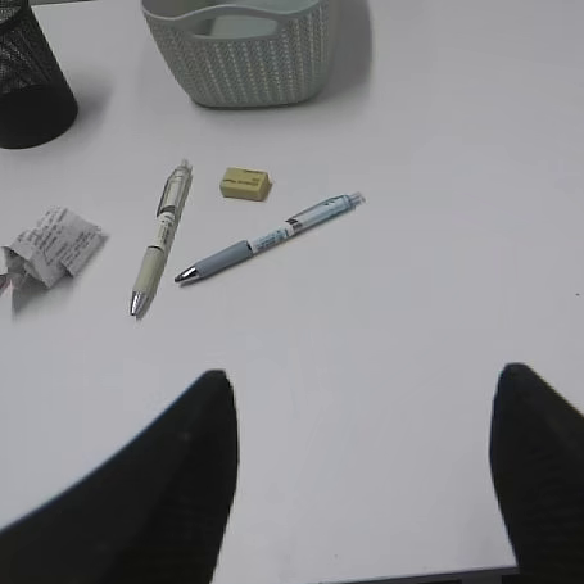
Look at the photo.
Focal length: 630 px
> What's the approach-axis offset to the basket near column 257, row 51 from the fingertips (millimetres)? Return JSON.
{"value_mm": 412}
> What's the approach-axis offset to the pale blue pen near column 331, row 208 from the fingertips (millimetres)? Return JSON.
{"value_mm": 331}
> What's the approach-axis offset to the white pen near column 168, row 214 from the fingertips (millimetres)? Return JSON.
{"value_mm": 335}
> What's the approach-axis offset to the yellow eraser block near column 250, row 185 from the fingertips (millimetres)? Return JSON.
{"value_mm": 353}
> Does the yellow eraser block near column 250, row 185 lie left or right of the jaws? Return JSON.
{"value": "left"}
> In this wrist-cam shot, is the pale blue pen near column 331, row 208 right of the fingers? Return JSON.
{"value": false}
